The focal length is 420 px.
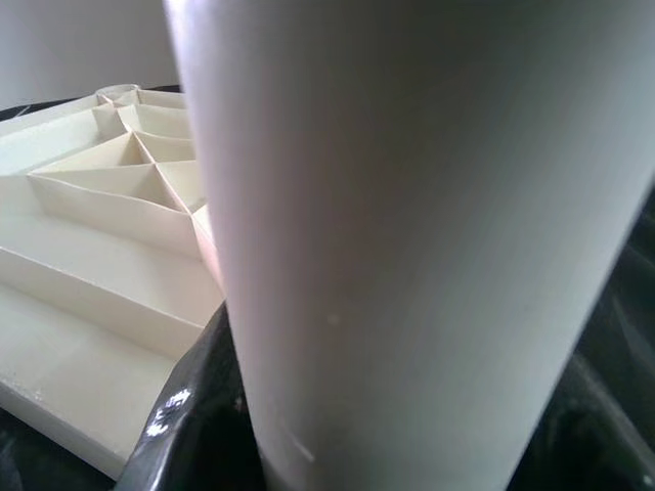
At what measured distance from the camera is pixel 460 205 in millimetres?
46

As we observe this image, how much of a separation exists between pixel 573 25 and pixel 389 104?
18mm

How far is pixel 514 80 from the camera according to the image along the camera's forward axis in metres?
0.041

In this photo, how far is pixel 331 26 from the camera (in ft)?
0.133

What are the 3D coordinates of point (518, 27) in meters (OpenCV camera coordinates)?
(0.018, -0.020, 0.039)

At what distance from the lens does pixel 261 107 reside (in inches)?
1.87

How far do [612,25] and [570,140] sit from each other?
0.036 feet

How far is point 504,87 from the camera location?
0.135ft

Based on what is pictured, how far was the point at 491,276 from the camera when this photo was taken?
0.165 ft

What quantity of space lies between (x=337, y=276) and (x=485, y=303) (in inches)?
0.75

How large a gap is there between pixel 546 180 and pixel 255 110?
0.034 meters

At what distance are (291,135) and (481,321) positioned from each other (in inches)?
1.32

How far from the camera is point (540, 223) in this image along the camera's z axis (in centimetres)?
4.8

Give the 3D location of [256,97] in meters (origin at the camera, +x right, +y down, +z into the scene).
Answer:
(-0.008, -0.016, 0.047)

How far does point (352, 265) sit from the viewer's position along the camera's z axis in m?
0.051

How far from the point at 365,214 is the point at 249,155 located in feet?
0.054

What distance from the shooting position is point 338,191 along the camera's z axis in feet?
0.156

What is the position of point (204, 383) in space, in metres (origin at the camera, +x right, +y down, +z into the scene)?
(-0.018, 0.021, 0.059)

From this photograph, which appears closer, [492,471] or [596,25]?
[596,25]
